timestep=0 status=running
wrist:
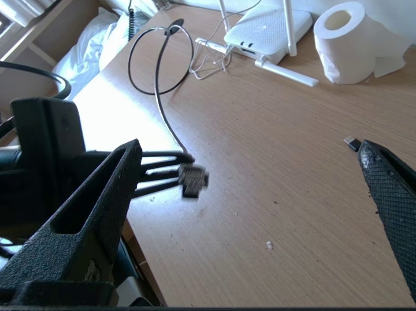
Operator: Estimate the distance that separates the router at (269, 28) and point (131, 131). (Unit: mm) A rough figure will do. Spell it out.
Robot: Four hundred thirty-three millimetres.
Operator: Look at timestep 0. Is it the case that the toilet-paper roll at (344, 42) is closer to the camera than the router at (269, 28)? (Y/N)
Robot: Y.
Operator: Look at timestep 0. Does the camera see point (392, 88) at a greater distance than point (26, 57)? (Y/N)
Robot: N.
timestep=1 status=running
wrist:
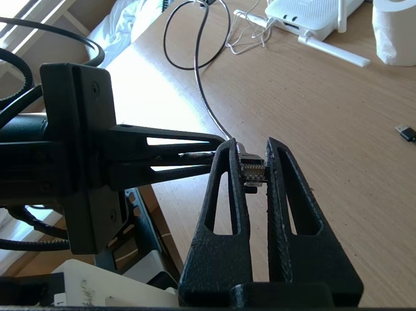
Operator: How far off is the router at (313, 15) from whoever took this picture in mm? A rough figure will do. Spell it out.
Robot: Five hundred twenty-nine millimetres.
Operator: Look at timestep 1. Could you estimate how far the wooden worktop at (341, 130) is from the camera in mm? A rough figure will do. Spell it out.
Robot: Four hundred five millimetres.
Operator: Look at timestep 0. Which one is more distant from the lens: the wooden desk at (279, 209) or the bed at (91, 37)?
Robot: The bed.
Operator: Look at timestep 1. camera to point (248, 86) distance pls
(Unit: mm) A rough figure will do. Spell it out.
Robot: Five hundred eighty-seven millimetres.
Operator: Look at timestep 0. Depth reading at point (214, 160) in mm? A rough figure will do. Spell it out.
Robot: Five hundred thirty-seven millimetres.
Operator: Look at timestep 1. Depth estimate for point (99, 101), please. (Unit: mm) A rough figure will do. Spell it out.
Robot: One hundred seventy-six millimetres.
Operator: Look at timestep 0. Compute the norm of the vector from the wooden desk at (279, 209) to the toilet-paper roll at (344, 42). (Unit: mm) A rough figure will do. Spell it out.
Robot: Two hundred fifty-six millimetres.
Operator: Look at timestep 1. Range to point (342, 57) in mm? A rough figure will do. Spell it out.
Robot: Four hundred fifty-two millimetres.
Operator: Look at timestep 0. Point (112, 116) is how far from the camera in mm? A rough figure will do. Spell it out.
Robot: Eight hundred ninety-five millimetres.
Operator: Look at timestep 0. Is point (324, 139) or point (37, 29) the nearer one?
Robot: Point (324, 139).
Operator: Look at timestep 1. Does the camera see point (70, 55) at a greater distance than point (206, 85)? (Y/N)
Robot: Y.
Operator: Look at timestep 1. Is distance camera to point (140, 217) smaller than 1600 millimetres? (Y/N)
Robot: Y.
